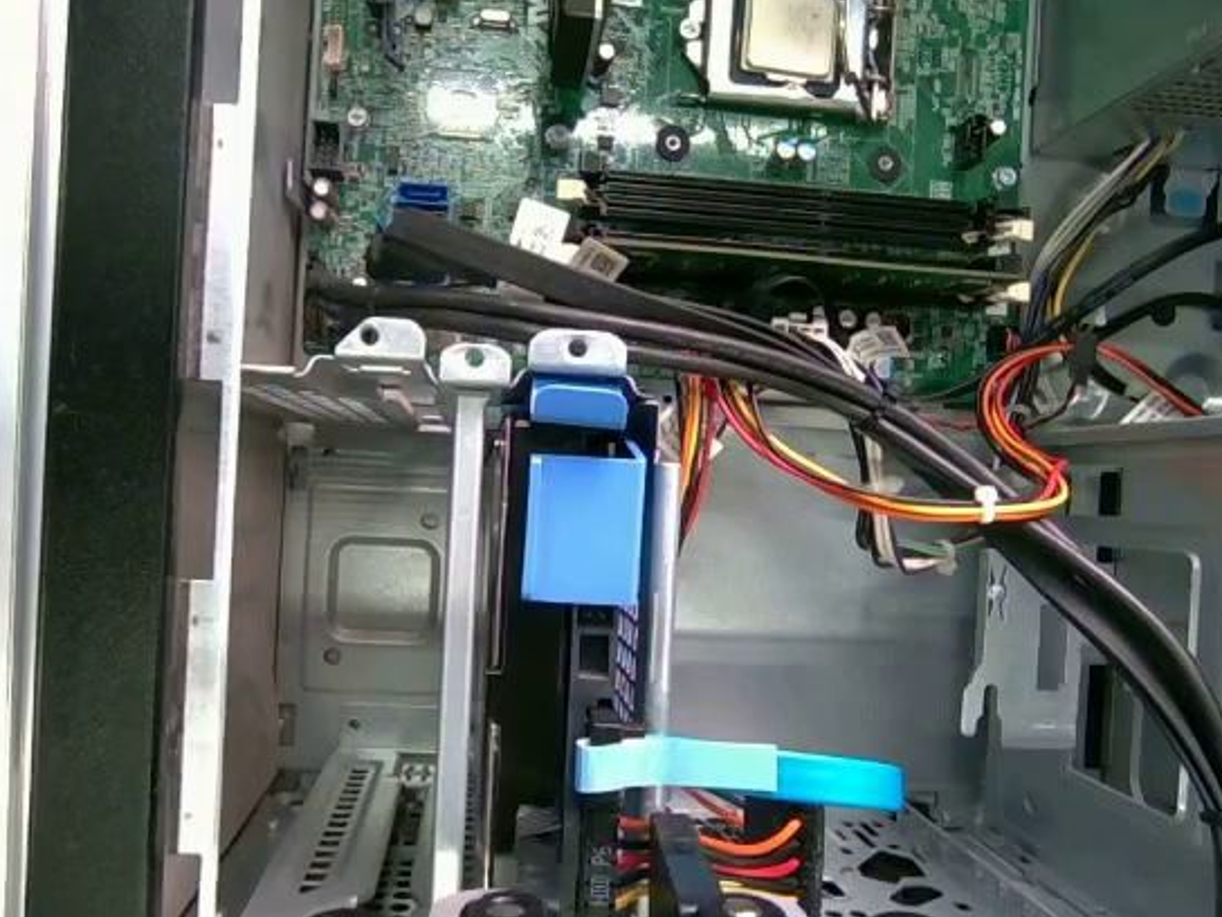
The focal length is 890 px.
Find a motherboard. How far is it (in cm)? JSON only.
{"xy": [762, 115], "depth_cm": 30.1}
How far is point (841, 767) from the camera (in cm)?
15.5
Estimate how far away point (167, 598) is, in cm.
13.6
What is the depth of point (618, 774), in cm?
14.8
